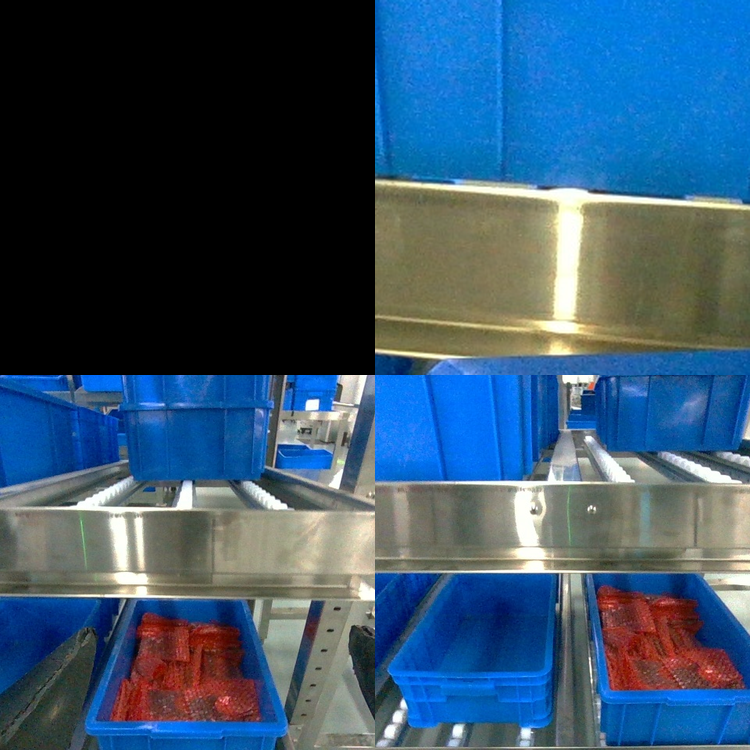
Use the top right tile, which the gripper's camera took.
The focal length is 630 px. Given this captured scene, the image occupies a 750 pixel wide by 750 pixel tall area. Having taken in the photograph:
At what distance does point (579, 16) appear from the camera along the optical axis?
0.319 metres

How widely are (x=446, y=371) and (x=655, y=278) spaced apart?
0.751 feet

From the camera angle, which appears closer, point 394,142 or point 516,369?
point 516,369

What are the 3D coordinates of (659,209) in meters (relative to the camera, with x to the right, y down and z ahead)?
(0.043, 0.010, 0.280)

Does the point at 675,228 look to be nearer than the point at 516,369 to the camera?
No

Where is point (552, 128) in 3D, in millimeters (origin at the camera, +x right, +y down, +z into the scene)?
(-5, -31, 342)

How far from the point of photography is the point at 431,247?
30.0 cm

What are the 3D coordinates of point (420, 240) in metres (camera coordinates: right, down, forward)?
(-0.068, 0.026, 0.298)

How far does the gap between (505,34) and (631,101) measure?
0.072m

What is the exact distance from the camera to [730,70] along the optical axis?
32.2cm

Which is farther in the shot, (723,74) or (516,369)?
(723,74)

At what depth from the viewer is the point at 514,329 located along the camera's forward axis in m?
0.315

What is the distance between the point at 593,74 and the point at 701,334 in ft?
0.464

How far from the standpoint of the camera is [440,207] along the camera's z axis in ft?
0.950

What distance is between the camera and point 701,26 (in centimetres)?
31.5

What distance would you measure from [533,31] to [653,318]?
155 mm

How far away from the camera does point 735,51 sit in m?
0.318

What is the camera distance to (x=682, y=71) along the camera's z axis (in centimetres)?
32.4

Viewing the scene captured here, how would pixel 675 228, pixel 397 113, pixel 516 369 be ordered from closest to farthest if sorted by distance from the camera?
pixel 516 369 < pixel 675 228 < pixel 397 113

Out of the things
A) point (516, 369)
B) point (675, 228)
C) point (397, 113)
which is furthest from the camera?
point (397, 113)

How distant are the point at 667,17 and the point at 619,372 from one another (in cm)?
27.0

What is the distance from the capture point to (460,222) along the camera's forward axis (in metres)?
0.292

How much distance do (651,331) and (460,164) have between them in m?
0.141
